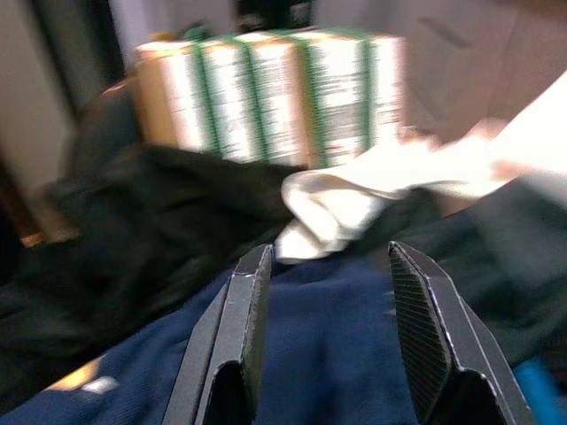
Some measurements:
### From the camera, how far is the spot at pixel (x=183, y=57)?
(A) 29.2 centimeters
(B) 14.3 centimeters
A

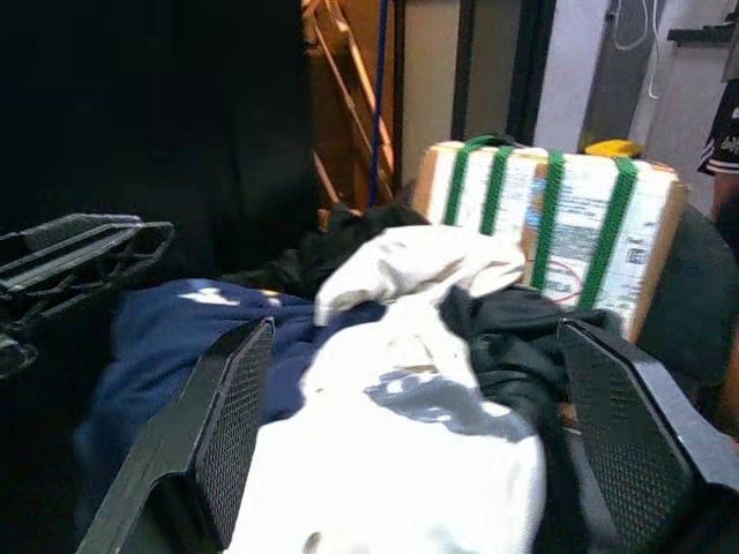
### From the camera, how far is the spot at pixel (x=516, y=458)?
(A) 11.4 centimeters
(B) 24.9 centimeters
B

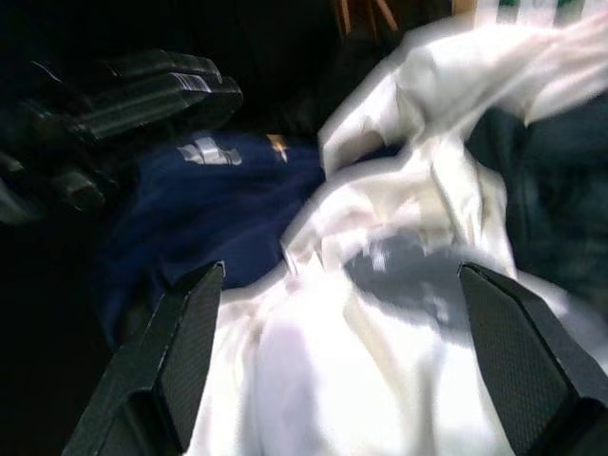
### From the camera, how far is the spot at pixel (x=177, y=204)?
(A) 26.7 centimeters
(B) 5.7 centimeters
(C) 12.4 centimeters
A

